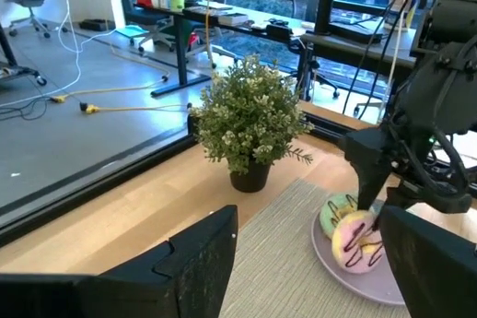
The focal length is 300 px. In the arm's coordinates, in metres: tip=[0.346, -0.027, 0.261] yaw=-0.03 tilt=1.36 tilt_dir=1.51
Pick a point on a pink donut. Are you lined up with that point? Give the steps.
Pink donut: pixel (357, 243)
Going straight down, the gripper lands: below the image
Gap right in the image ≈ 0.133 m
Gap up in the image ≈ 0.205 m
Image right, in the arm's axes = (cos(yaw), sin(yaw)) = (cos(-0.03), sin(-0.03)) = (1.000, -0.030)
Image up, in the arm's axes = (-sin(yaw), cos(yaw)) = (0.030, 1.000)
Move = gap right × image right + gap up × image up = 0.133 × (1.000, -0.030) + 0.205 × (0.030, 1.000) = (0.139, 0.201) m
New position = tip + move = (0.346, -0.027) + (0.139, 0.201) = (0.485, 0.174) m
Distance to move = √(0.139² + 0.201²) = 0.244 m
Lined up (within 0.02 m)? 0.244 ≥ 0.02, so no
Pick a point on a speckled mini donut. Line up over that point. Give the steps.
Speckled mini donut: pixel (339, 206)
Going straight down, the gripper lands: below the image
Gap right in the image ≈ 0.116 m
Gap up in the image ≈ 0.270 m
Image right, in the arm's axes = (cos(yaw), sin(yaw)) = (cos(-0.03), sin(-0.03)) = (1.000, -0.030)
Image up, in the arm's axes = (-sin(yaw), cos(yaw)) = (0.030, 1.000)
Move = gap right × image right + gap up × image up = 0.116 × (1.000, -0.030) + 0.270 × (0.030, 1.000) = (0.124, 0.267) m
New position = tip + move = (0.346, -0.027) + (0.124, 0.267) = (0.470, 0.240) m
Distance to move = √(0.124² + 0.267²) = 0.294 m
Lined up before the move (within 0.02 m)? 0.294 ≥ 0.02, so no
